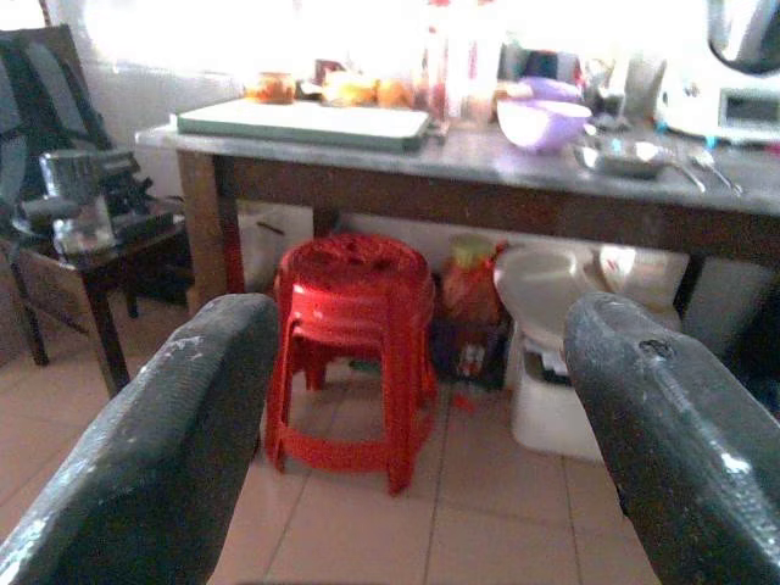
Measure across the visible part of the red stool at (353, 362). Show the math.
True span ≈ 45.2 cm
Edge pixels: (346, 470), (363, 235)
Span in pixels = √((363 − 346)² + (470 − 235)²) = 236 px
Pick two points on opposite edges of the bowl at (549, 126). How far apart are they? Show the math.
True span ≈ 11.4 cm
Edge pixels: (500, 126), (583, 126)
Span in pixels = 583 − 500 = 83 px
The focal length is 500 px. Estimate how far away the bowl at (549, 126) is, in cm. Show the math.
Distance = focal length × true span / span in pixels = 500 × 11.4 / 83 = 68.7 cm
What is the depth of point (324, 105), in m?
0.872
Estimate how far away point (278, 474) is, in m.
1.032
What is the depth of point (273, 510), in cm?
96.4
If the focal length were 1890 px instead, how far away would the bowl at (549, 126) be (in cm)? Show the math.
Distance = focal length × true span / span in pixels = 1890 × 11.4 / 83 = 259.6 cm
